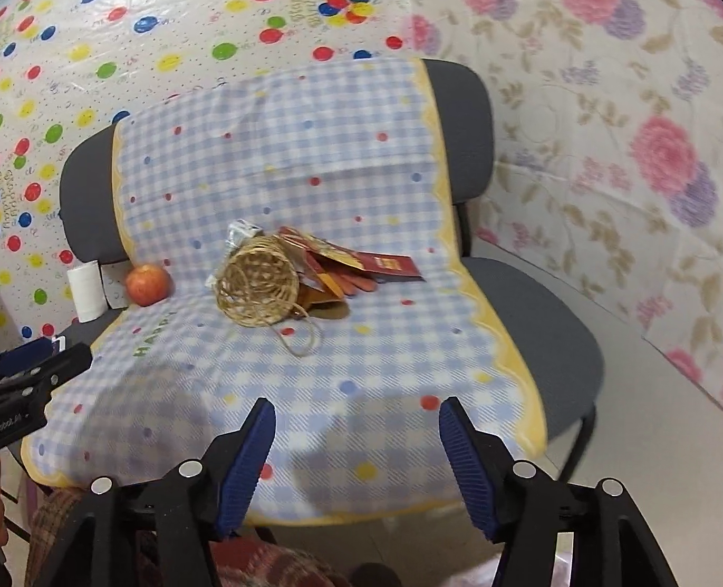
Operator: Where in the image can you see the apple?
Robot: 147,285
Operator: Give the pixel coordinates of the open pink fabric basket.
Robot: Open pink fabric basket not visible
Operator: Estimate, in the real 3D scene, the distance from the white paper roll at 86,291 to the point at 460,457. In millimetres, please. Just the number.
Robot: 642
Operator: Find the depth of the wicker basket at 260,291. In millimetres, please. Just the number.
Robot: 349
